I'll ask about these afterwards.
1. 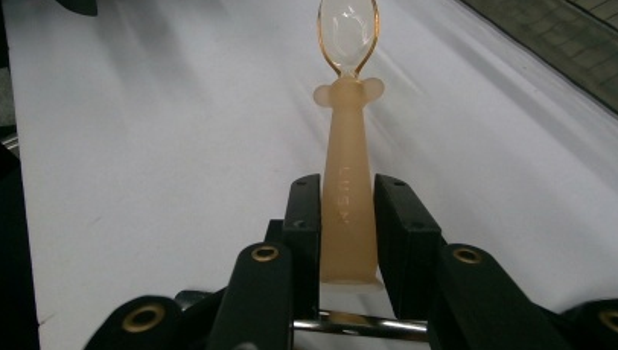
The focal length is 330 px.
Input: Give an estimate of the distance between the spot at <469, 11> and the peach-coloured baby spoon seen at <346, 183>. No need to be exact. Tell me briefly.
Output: Estimated: 7 in.
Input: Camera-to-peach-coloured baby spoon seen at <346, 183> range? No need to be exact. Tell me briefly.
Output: Roughly 3 in.
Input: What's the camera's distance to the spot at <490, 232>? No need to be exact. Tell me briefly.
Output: 5 in.
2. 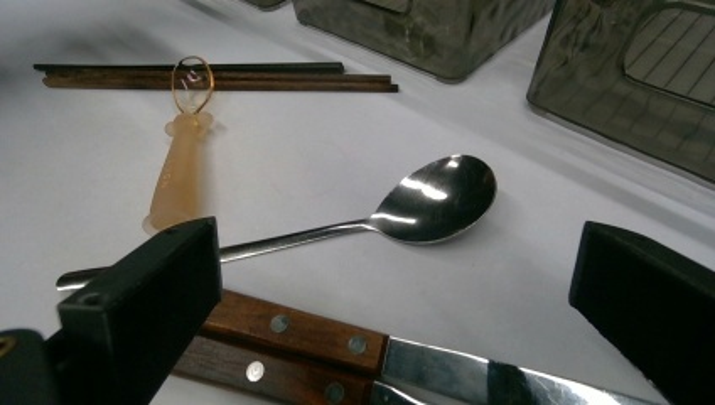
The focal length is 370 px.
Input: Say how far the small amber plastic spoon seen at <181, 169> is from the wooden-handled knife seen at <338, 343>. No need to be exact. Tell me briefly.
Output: It's about 4 in.
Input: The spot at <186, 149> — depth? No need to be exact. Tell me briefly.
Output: 7 in, roughly.
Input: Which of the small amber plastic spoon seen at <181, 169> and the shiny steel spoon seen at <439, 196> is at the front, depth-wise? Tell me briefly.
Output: Looks like the shiny steel spoon.
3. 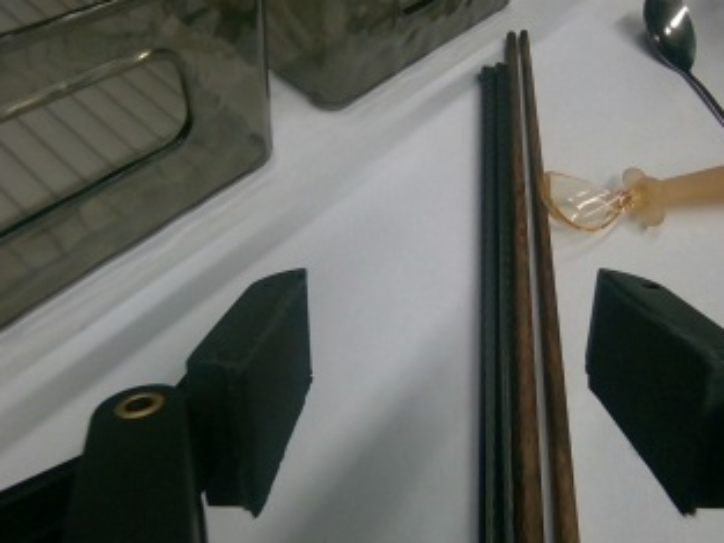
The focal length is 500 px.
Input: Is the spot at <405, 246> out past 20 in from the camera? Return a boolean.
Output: False
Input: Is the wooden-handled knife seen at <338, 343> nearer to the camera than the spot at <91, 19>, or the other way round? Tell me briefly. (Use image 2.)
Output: The wooden-handled knife seen at <338, 343>, I think.
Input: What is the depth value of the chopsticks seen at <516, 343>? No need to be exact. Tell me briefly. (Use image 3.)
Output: Looks like 6 in.
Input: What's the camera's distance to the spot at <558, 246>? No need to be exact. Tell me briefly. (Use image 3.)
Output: The camera is 8 in from the spot at <558, 246>.
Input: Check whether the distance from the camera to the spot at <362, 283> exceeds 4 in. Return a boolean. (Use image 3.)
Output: True
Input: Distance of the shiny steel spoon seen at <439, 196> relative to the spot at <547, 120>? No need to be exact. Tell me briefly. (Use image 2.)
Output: My estimate is 3 in.
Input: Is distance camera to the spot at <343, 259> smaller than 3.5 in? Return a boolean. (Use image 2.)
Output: False
